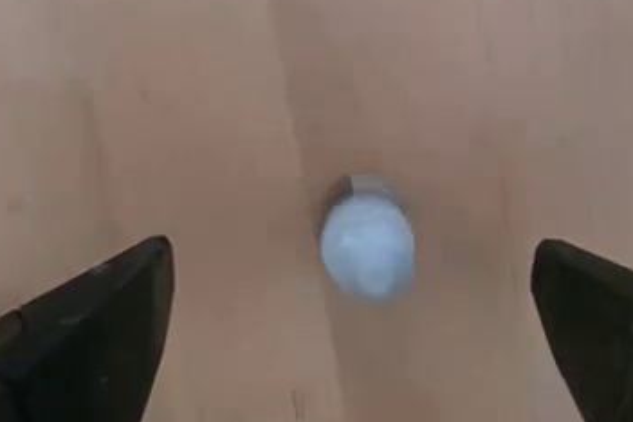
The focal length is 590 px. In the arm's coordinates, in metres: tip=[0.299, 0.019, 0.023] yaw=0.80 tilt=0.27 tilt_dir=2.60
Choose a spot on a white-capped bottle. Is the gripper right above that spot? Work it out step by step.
White-capped bottle: at (366, 242)
Spot straight below the gripper: (351, 282)
Error right in the image ~ 0.003 m
Error up in the image ~ 0.007 m
Image right, in the arm's axes = (cos(yaw), sin(yaw)) = (cos(0.80), sin(0.80)) = (0.697, 0.717)
Image up, in the arm's axes = (-sin(yaw), cos(yaw)) = (-0.717, 0.697)
Move = error right * image right + error up * image up = 0.003 * (0.697, 0.717) + 0.007 * (-0.717, 0.697) = (-0.003, 0.007) m
New position = tip + move = (0.299, 0.019) + (-0.003, 0.007) = (0.296, 0.026) m
Length of the move = sqrt((-0.003)**2 + 0.007**2) = 0.008 m
Lined up (within 0.02 m)? 0.008 < 0.02, so yes
